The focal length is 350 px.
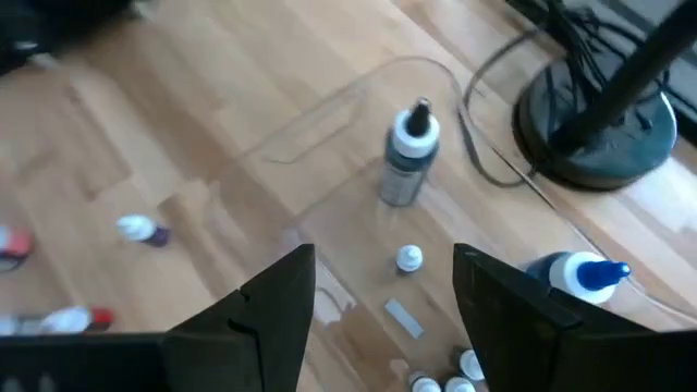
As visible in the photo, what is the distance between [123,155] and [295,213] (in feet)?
0.549

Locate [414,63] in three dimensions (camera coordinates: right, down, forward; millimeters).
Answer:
(60, -132, 350)

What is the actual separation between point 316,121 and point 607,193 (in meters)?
0.265

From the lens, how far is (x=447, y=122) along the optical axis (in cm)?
32.9

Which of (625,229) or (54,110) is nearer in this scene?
(625,229)

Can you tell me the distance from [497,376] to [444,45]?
0.345 metres

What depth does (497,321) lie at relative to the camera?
0.079 metres

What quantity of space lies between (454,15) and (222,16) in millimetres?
245

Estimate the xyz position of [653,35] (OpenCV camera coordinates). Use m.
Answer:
(0.171, -0.092, 0.199)

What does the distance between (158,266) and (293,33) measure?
257 millimetres

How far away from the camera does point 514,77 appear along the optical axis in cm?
34.7

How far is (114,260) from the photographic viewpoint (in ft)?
0.926

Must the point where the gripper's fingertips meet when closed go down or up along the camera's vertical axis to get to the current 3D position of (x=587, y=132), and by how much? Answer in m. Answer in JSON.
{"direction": "up", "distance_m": 0.068}

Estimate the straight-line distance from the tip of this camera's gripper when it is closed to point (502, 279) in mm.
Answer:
38

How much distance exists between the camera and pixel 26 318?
256mm

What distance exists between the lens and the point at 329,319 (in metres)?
0.270

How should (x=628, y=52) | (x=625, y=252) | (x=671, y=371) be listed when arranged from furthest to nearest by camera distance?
(x=628, y=52), (x=625, y=252), (x=671, y=371)

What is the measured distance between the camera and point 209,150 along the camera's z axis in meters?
0.317

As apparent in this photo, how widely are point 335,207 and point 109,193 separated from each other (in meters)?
0.197

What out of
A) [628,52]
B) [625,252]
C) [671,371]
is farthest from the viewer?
[628,52]

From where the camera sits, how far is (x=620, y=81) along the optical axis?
0.746ft

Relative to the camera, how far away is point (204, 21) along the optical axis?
36.7 cm

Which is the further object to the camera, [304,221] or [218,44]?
[218,44]

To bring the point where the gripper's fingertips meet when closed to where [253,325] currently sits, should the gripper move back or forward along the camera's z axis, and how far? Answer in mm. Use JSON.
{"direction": "back", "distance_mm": 49}

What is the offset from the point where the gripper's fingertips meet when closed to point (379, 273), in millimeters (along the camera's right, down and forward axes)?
(10, 43, 173)

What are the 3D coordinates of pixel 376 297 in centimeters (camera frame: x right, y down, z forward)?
(1.7, 7.9, 27.6)

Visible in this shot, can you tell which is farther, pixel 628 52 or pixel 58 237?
pixel 628 52
